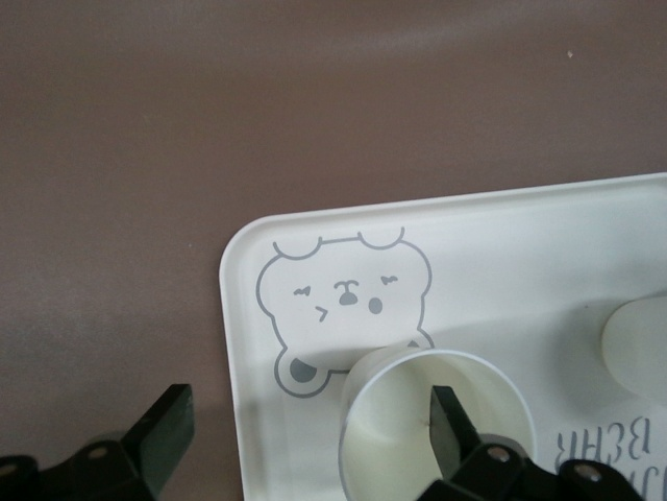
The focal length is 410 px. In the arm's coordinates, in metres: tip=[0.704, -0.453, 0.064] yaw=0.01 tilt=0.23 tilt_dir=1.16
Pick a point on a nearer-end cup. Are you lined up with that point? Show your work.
Nearer-end cup: pixel (394, 433)
Going straight down, the gripper lands at: (308, 378)
Error right in the picture ≈ 0.049 m
Error up in the picture ≈ -0.032 m
Picture right, in the arm's axes = (cos(yaw), sin(yaw)) = (cos(0.01), sin(0.01)) = (1.000, 0.010)
Picture up, in the arm's axes = (-sin(yaw), cos(yaw)) = (-0.010, 1.000)
Move = error right * picture right + error up * picture up = 0.049 * (1.000, 0.010) + (-0.032) * (-0.010, 1.000) = (0.049, -0.032) m
New position = tip + move = (0.704, -0.453) + (0.049, -0.032) = (0.753, -0.485) m
Distance to move = sqrt(0.049^2 + (-0.032)^2) = 0.059 m
Lined up (within 0.02 m)? 0.059 >= 0.02, so no
